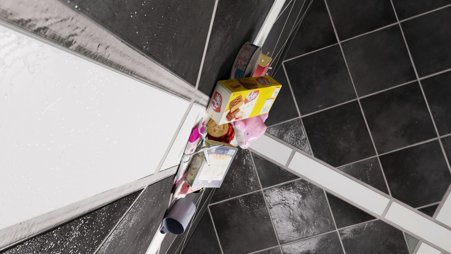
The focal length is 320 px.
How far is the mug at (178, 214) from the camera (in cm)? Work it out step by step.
Edge pixels: (185, 197), (165, 233)
True span across the line of sight: about 14.8 cm
Span in pixels = sqrt((185 - 165)^2 + (233 - 197)^2) = 41 px
Distance = focal length * true span / span in pixels = 320 * 14.8 / 41 = 115.5 cm
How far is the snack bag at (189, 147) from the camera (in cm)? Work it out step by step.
Edge pixels: (203, 121), (174, 183)
True span across the line of sight: about 19.6 cm
Span in pixels = sqrt((203 - 174)^2 + (183 - 121)^2) = 68 px
Distance = focal length * true span / span in pixels = 320 * 19.6 / 68 = 92.2 cm
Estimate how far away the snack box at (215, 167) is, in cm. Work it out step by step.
Edge pixels: (217, 141), (194, 188)
True span across the line of sight: about 16.1 cm
Span in pixels = sqrt((217 - 194)^2 + (188 - 141)^2) = 52 px
Distance = focal length * true span / span in pixels = 320 * 16.1 / 52 = 99.1 cm
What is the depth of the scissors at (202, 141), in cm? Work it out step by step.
Edge pixels: (202, 118), (182, 162)
True span across the line of sight: about 13.2 cm
Span in pixels = sqrt((202 - 182)^2 + (162 - 118)^2) = 48 px
Distance = focal length * true span / span in pixels = 320 * 13.2 / 48 = 88.0 cm
